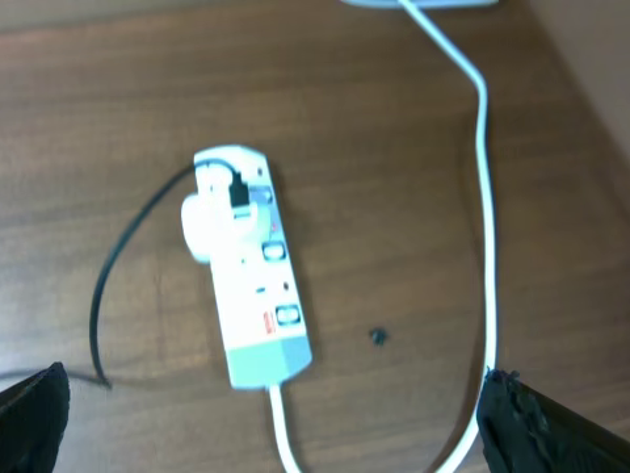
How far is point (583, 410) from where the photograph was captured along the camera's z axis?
1.198 ft

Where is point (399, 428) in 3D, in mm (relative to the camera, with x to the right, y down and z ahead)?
(65, 149, 338)

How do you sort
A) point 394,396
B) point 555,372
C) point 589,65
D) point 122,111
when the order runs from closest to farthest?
point 394,396
point 555,372
point 122,111
point 589,65

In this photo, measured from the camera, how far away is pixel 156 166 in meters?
0.391

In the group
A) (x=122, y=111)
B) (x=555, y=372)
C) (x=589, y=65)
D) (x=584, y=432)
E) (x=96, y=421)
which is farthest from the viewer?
(x=589, y=65)

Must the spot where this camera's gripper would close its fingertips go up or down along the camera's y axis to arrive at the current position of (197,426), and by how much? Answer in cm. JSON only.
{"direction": "down", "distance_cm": 10.9}

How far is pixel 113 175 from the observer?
381 mm

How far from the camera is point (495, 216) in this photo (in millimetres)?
424

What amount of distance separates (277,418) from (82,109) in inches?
13.52

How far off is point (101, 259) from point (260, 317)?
0.489 ft

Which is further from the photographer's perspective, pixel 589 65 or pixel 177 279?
pixel 589 65

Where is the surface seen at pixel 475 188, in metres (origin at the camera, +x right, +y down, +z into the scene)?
(0.156, -0.047, 0.433)

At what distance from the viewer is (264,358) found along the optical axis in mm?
317

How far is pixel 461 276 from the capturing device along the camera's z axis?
39.4cm

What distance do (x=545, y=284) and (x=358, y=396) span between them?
201 millimetres

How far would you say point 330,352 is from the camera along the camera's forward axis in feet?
1.151

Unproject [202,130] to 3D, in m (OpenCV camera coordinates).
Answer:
(-0.112, -0.105, 0.413)

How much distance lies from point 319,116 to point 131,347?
0.930 feet

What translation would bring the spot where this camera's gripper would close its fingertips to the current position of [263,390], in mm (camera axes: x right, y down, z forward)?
(-32, 86, 237)

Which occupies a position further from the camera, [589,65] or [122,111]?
[589,65]

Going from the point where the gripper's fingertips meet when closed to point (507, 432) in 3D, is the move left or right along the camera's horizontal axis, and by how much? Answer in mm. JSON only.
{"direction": "right", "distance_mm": 47}

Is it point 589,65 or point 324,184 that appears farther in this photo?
point 589,65

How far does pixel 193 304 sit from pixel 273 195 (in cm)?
11.7

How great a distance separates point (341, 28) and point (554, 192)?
288 millimetres

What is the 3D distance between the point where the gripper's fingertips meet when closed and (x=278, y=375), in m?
0.231

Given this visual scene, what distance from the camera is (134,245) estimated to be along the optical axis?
0.359 metres

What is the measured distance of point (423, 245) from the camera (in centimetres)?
40.1
